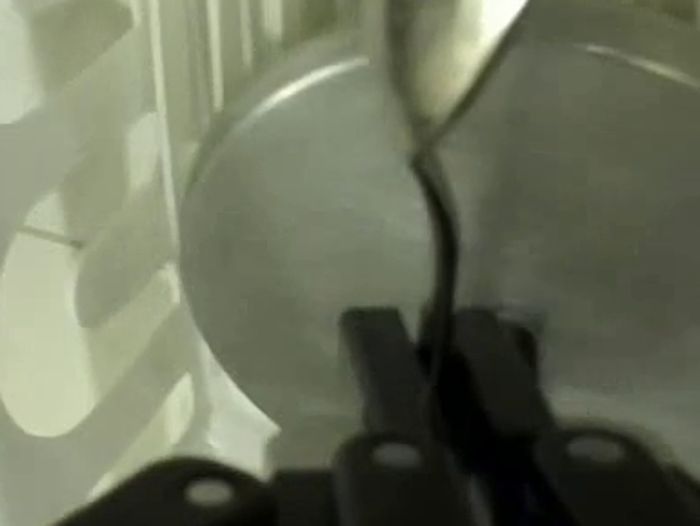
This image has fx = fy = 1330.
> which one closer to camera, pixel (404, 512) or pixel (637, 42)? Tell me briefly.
Pixel (404, 512) is the nearer one.
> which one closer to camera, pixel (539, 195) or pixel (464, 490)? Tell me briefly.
Pixel (464, 490) is the nearer one.
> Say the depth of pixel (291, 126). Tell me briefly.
Roughly 0.277 meters from the viewpoint.
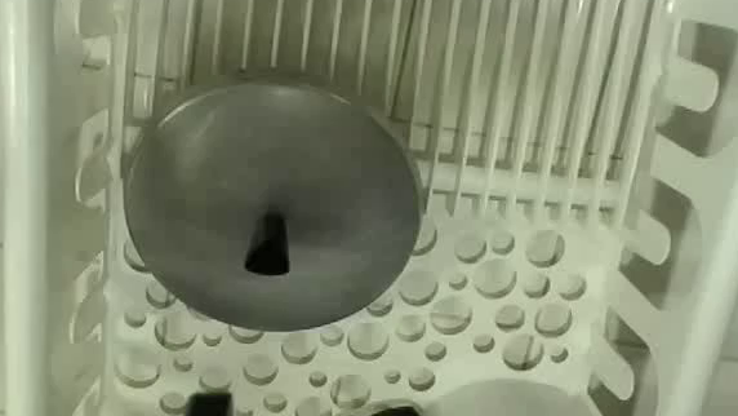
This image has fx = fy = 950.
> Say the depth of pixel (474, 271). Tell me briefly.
Roughly 0.560 meters from the viewpoint.
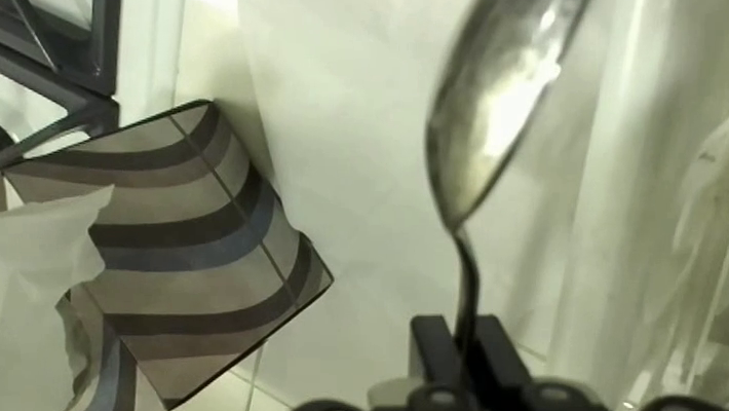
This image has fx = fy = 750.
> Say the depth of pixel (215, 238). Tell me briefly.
Roughly 0.339 meters from the viewpoint.
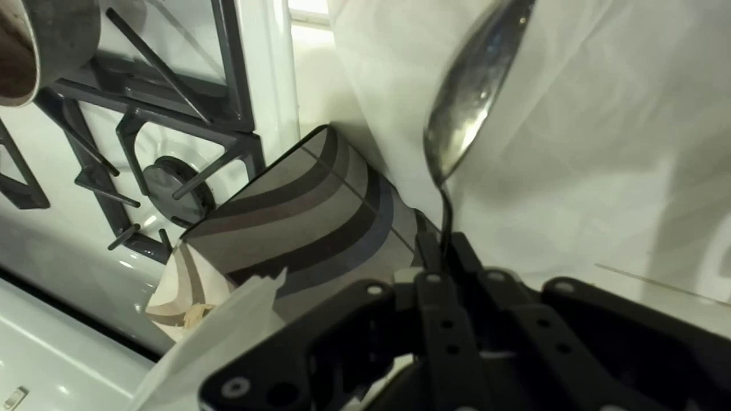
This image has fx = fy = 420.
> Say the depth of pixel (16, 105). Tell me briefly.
Roughly 0.295 meters from the viewpoint.
